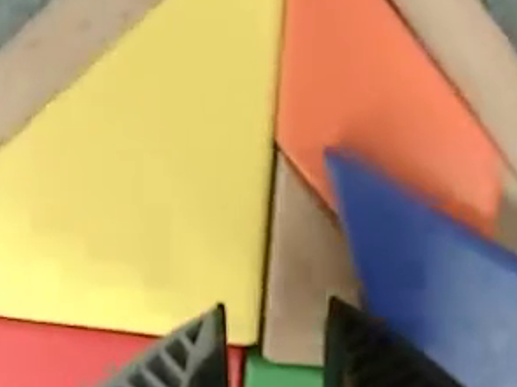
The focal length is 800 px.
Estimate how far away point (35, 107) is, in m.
0.116
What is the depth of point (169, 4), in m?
0.110
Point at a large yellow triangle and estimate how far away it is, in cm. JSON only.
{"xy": [121, 163], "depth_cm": 11.7}
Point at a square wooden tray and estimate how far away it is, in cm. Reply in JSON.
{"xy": [16, 98], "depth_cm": 11.6}
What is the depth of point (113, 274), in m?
0.121
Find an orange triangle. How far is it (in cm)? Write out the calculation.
Pixel: (365, 76)
Edges: (282, 148), (420, 42)
Apparent size = sqrt((420 - 282)^2 + (148 - 42)^2) = 174 px
Actual size ≈ 2.4 cm
Depth = focal length * actual size / apparent size = 800 * 2.4 / 174 = 11.0 cm
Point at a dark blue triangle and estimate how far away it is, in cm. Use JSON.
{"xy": [470, 288], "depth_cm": 11.7}
